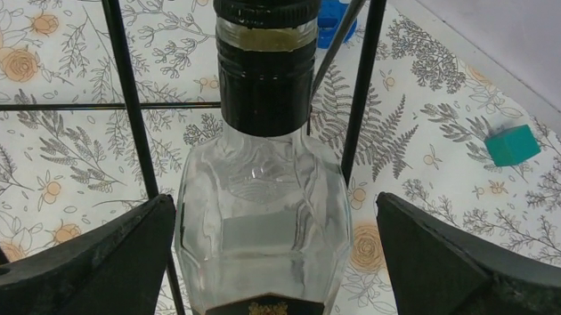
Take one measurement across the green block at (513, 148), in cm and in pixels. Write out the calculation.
Physical size ~ 2.9 cm
Edges: (505, 130), (520, 163)
Size in the image = sqrt((520 - 505)**2 + (163 - 130)**2) = 36 px
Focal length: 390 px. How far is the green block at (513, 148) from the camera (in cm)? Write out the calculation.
Distance = focal length * physical size / size in the image = 390 * 2.9 / 36 = 31.4 cm
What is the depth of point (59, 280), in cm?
7.2
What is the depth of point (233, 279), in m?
0.141
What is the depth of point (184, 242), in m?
0.143
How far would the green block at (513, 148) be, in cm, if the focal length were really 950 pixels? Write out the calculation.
Distance = focal length * physical size / size in the image = 950 * 2.9 / 36 = 76.5 cm
